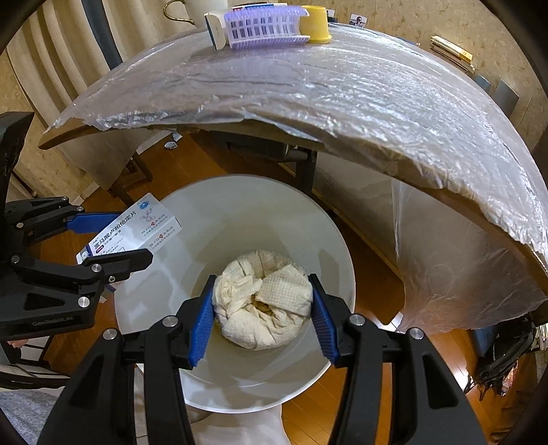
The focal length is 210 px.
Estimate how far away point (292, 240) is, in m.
0.26
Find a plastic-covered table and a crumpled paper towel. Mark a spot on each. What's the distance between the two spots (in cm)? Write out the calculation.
Plastic-covered table: at (342, 102), depth: about 8.1 cm
Crumpled paper towel: at (263, 301), depth: about 9.8 cm
Difference across the image: about 10.1 cm
Depth difference = 9.8 - 8.1 = 1.7 cm
Total distance = sqrt(difference across the image^2 + depth difference^2) = sqrt(10.1^2 + 1.7^2) = 10.2 cm
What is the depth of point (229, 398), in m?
0.17
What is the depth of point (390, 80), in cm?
9.7
